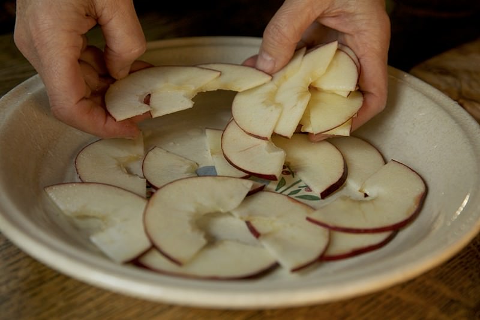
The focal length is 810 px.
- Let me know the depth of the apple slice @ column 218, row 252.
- ~41.4 cm
